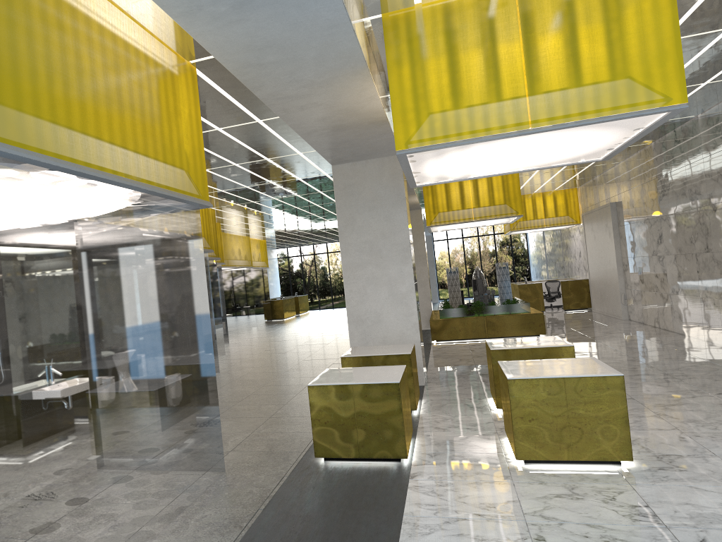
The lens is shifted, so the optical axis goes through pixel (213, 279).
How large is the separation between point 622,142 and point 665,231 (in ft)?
42.1

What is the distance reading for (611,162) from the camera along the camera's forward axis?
72.1ft

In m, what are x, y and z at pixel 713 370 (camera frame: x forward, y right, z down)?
(12.52, 10.38, 1.87)

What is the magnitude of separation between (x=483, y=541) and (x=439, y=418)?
5.08 meters

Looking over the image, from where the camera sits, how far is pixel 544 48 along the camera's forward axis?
7.01 m

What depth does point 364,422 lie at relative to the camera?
331 inches

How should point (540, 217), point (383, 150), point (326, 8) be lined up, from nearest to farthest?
point (326, 8) < point (383, 150) < point (540, 217)

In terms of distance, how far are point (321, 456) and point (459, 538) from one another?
9.50 ft

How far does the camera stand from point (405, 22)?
7552 mm

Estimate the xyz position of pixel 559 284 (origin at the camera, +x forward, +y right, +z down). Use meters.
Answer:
(30.61, 17.54, 0.23)

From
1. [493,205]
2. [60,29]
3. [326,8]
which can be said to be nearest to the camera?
[60,29]

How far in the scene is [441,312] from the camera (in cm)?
2174

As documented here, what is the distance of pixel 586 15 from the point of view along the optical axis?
685 centimetres

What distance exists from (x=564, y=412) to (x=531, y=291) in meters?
24.7

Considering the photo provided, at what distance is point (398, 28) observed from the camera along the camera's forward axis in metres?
7.58

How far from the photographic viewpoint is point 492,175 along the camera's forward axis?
33.6 ft

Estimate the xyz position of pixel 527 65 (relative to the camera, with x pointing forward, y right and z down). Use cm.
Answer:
(707, 369, -252)

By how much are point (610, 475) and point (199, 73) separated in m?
7.63

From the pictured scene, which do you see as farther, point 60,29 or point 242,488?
point 242,488

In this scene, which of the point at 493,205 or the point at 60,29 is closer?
the point at 60,29

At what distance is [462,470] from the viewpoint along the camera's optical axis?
7830mm

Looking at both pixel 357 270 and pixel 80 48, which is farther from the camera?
pixel 357 270

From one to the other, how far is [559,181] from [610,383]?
21.7 m
